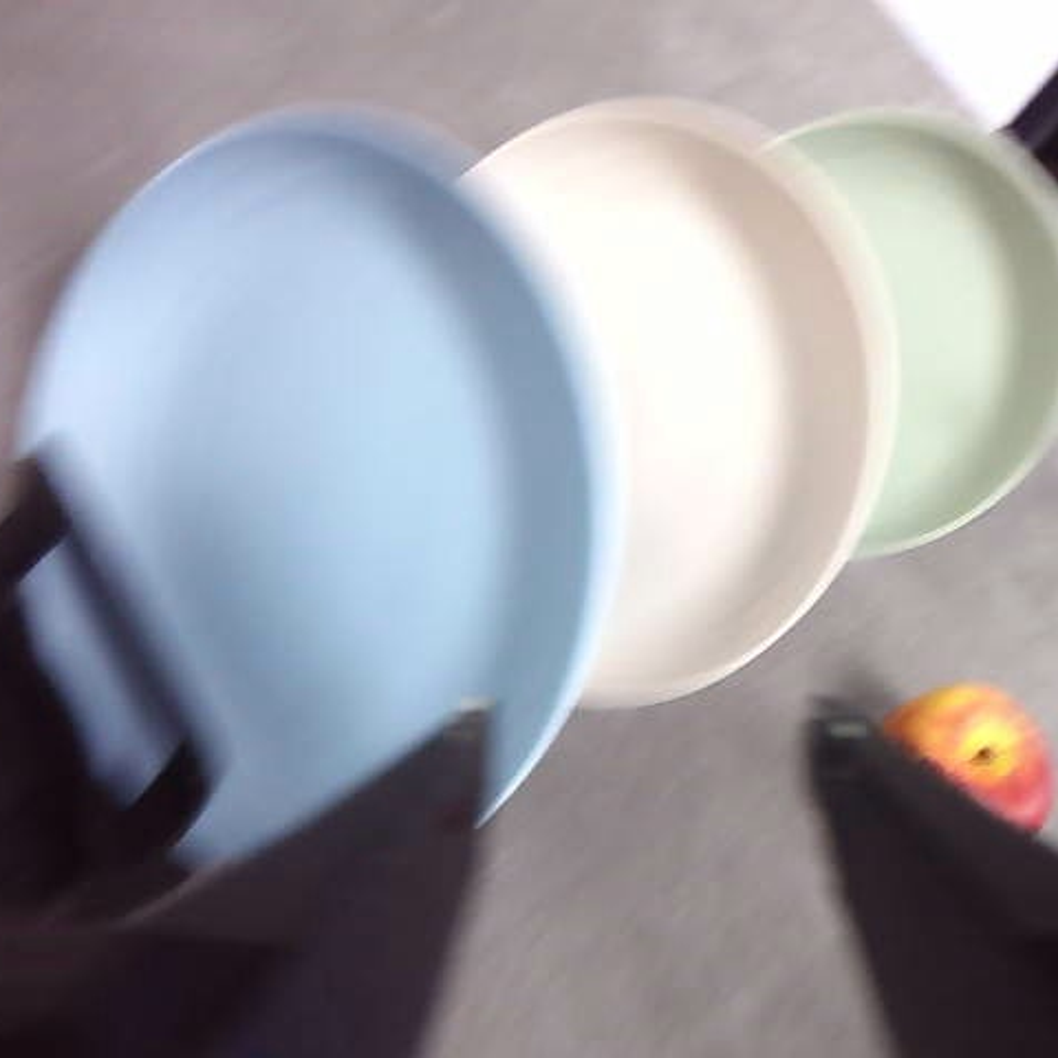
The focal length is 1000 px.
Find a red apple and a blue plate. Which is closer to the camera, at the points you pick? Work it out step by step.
Red apple: pixel (973, 748), depth ≈ 40.5 cm
Blue plate: pixel (309, 441), depth ≈ 29.1 cm
Depths: 29.1 < 40.5
Answer: blue plate
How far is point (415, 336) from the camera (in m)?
0.27
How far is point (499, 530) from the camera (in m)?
0.26
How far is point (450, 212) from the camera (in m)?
0.25
